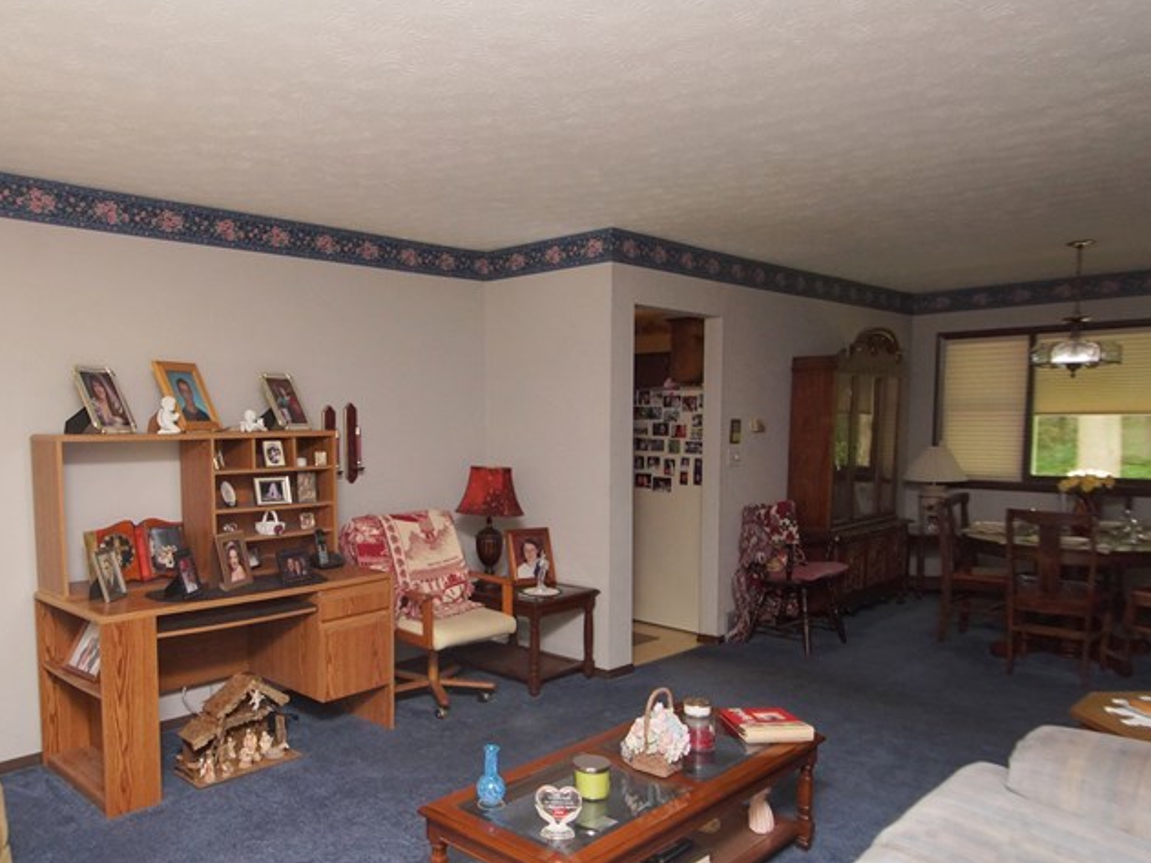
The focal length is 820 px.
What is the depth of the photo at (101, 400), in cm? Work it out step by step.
Opposite edges: (87, 366), (117, 433)
Physical span ≈ 31.0 cm
Span in pixels = sqrt((117 - 87)^2 + (433 - 366)^2) = 73 px
Distance = focal length * physical span / span in pixels = 820 * 31.0 / 73 = 348.2 cm
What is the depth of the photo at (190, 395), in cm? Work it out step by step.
Opposite edges: (171, 360), (200, 429)
Physical span ≈ 34.1 cm
Span in pixels = sqrt((200 - 171)^2 + (429 - 360)^2) = 75 px
Distance = focal length * physical span / span in pixels = 820 * 34.1 / 75 = 372.8 cm
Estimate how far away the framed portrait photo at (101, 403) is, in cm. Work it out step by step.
Opposite edges: (88, 366), (116, 434)
Physical span ≈ 31.0 cm
Span in pixels = sqrt((116 - 88)^2 + (434 - 366)^2) = 74 px
Distance = focal length * physical span / span in pixels = 820 * 31.0 / 74 = 343.5 cm
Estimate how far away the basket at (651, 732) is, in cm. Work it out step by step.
Opposite edges: (672, 693), (627, 764)
Physical span ≈ 26.1 cm
Span in pixels = sqrt((672 - 627)^2 + (764 - 693)^2) = 84 px
Distance = focal length * physical span / span in pixels = 820 * 26.1 / 84 = 254.8 cm
